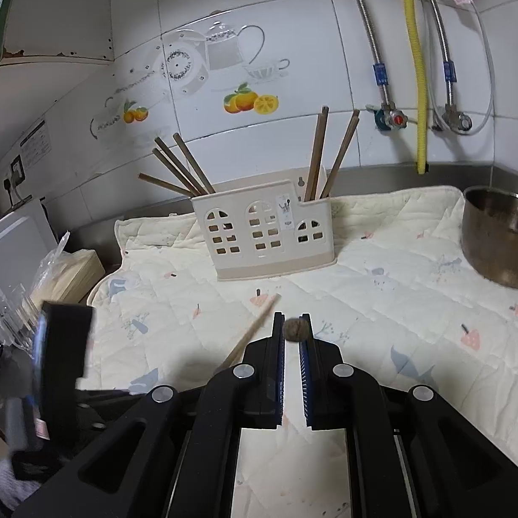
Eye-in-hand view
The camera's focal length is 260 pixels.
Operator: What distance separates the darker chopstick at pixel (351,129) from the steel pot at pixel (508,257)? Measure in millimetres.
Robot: 257 millimeters
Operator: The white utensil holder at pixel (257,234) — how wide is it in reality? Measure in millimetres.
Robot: 189 millimeters
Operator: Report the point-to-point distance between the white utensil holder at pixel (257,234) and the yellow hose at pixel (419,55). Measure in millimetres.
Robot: 416 millimeters
